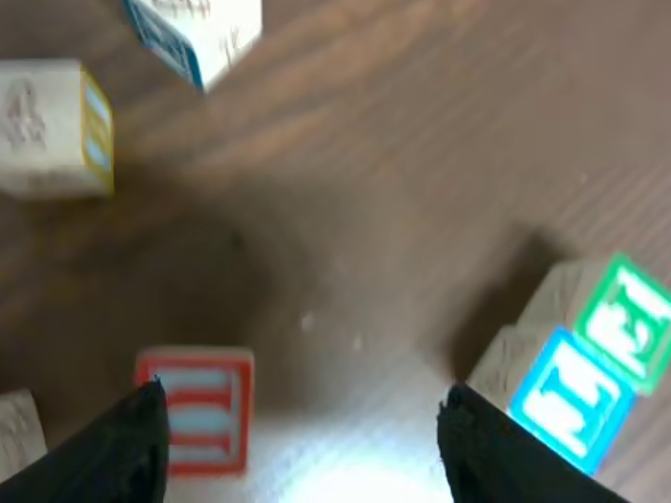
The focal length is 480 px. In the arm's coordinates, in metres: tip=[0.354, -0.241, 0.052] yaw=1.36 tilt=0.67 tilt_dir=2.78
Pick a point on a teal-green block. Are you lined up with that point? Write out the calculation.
Teal-green block: pixel (630, 317)
Where the gripper would land, going straight down: (279, 382)
Offset right in the image: about 0.100 m
Offset up in the image: about 0.020 m
Image right, in the arm's axes = (cos(yaw), sin(yaw)) = (cos(1.36), sin(1.36)) = (0.209, 0.978)
Image up, in the arm's axes = (-sin(yaw), cos(yaw)) = (-0.978, 0.209)
Move = offset right * image right + offset up * image up = 0.100 * (0.209, 0.978) + 0.020 * (-0.978, 0.209) = (0.001, 0.102) m
Target = tip + move = (0.354, -0.241) + (0.001, 0.102) = (0.355, -0.139) m
Distance to move = sqrt(0.001^2 + 0.102^2) = 0.102 m
Lined up (within 0.02 m)? 0.102 >= 0.02, so no
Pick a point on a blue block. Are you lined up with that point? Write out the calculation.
Blue block: pixel (571, 406)
Where the gripper would land, going straight down: (279, 382)
Offset right in the image: about 0.079 m
Offset up in the image: about -0.005 m
Image right, in the arm's axes = (cos(yaw), sin(yaw)) = (cos(1.36), sin(1.36)) = (0.209, 0.978)
Image up, in the arm's axes = (-sin(yaw), cos(yaw)) = (-0.978, 0.209)
Move = offset right * image right + offset up * image up = 0.079 * (0.209, 0.978) + (-0.005) * (-0.978, 0.209) = (0.021, 0.076) m
Target = tip + move = (0.354, -0.241) + (0.021, 0.076) = (0.375, -0.165) m
Distance to move = sqrt(0.021^2 + 0.076^2) = 0.079 m
Lined up (within 0.02 m)? 0.079 >= 0.02, so no
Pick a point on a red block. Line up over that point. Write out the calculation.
Red block: pixel (197, 413)
Where the gripper would land, going straight down: (279, 382)
Offset right in the image: about -0.022 m
Offset up in the image: about -0.005 m
Image right, in the arm's axes = (cos(yaw), sin(yaw)) = (cos(1.36), sin(1.36)) = (0.209, 0.978)
Image up, in the arm's axes = (-sin(yaw), cos(yaw)) = (-0.978, 0.209)
Move = offset right * image right + offset up * image up = -0.022 * (0.209, 0.978) + (-0.005) * (-0.978, 0.209) = (0.000, -0.023) m
Target = tip + move = (0.354, -0.241) + (0.000, -0.023) = (0.354, -0.264) m
Distance to move = sqrt(0.000^2 + (-0.023)^2) = 0.023 m
Lined up before the move (within 0.02 m)? 0.023 >= 0.02, so no
